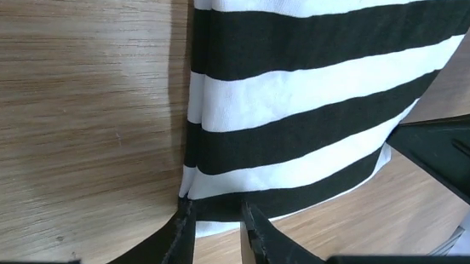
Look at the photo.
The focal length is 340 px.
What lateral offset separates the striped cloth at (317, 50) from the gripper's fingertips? right: 3.9 centimeters
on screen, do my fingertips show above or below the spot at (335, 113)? below
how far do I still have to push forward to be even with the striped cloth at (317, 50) 3.5 centimeters
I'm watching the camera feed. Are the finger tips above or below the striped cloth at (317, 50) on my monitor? below
